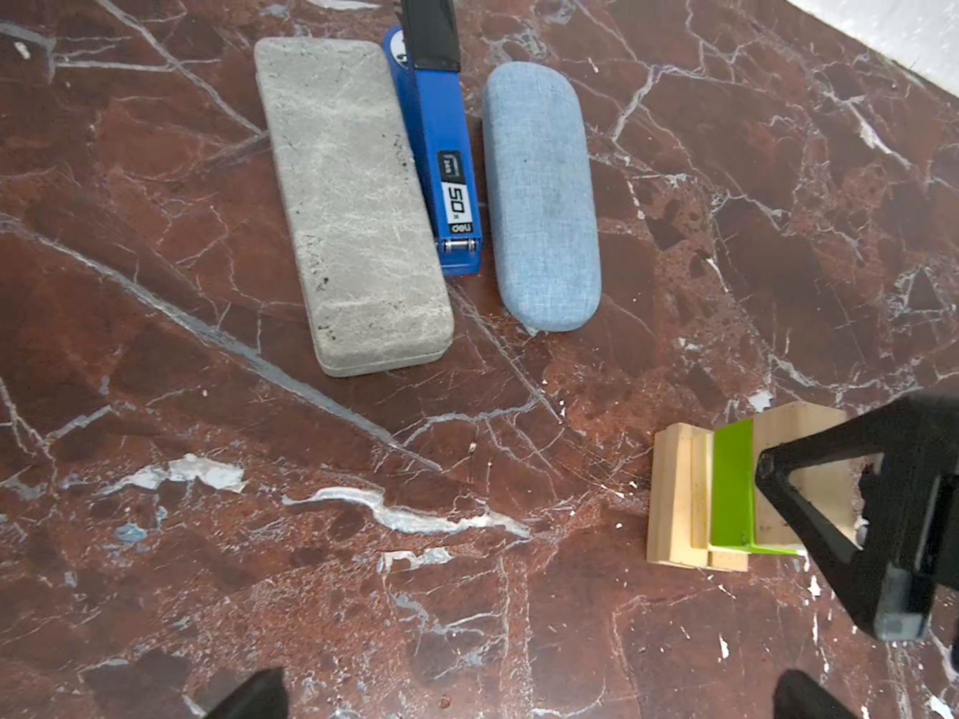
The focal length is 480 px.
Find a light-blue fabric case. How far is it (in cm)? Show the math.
Pixel: (545, 239)
Opposite edges: (530, 63), (552, 330)
Apparent size = sqrt((552 - 530)^2 + (330 - 63)^2) = 268 px
Real size ≈ 15.6 cm
Depth = focal length * real size / apparent size = 480 * 15.6 / 268 = 27.9 cm
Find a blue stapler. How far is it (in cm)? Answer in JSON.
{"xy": [421, 48], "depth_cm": 24.8}
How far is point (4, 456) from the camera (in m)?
0.205
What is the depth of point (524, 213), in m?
0.267
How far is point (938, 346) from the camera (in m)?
0.419
